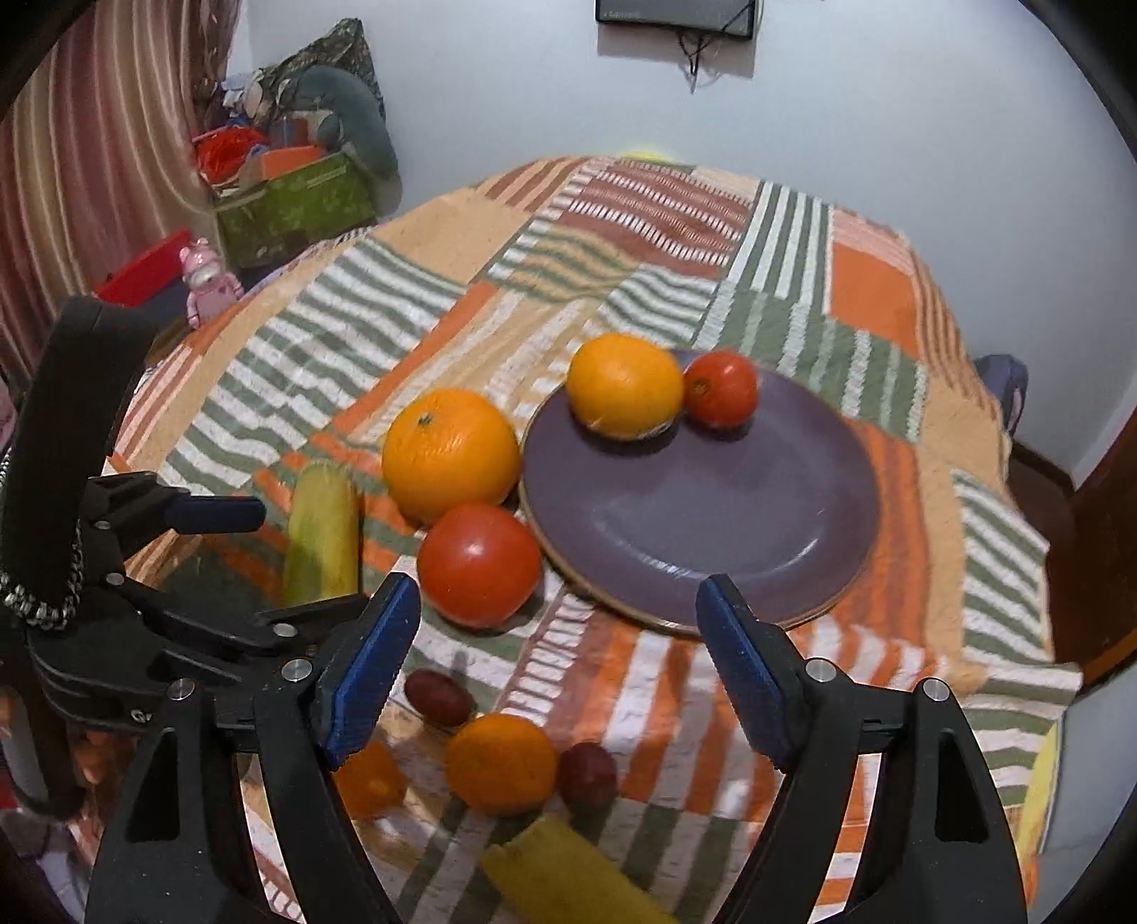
Query: Scanning this photo from top to bottom, which of the dark fruit at 586,771 or the red tomato at 480,563 do you reach last?
Result: the dark fruit
Query: Starting at the middle of the photo, does the path to the purple plate at 775,505 head towards or away from the right border?
Result: towards
